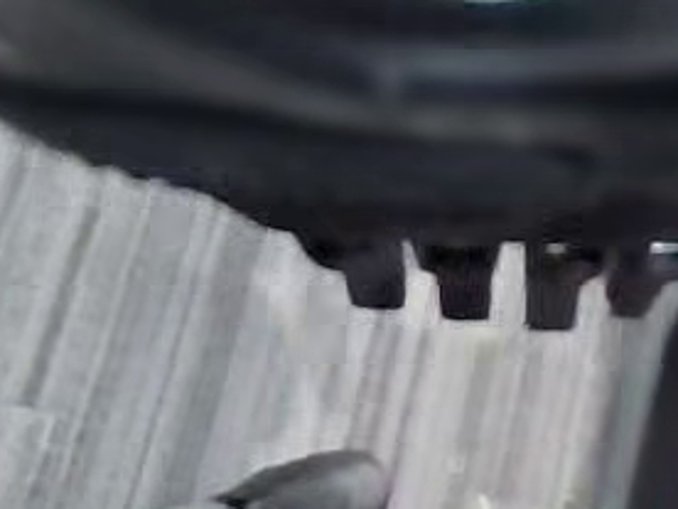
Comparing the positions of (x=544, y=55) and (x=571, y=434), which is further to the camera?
(x=571, y=434)

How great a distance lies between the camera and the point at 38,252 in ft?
2.082

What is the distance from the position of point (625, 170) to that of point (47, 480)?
2.052 feet

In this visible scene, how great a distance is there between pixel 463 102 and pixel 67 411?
0.613m

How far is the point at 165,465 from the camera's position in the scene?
23.74 inches

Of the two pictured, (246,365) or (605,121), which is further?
(246,365)

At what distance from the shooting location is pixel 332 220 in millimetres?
77

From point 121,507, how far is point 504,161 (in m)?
0.606

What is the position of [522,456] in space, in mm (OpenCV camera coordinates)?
(151, 169, 587)

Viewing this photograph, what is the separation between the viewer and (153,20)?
62 millimetres

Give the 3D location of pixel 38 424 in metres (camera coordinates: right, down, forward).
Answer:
(-0.227, 0.134, 0.612)

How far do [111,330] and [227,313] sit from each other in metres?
0.087

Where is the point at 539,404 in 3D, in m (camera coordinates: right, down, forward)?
(0.167, 0.126, 0.594)

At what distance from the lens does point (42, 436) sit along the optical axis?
2.003ft

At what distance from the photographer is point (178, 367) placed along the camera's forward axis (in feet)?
2.019

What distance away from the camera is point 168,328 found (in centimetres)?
62.1

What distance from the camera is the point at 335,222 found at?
7.8 cm

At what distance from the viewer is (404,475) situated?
1.941ft

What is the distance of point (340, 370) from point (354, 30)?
1.853 feet

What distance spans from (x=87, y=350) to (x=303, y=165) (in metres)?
0.591
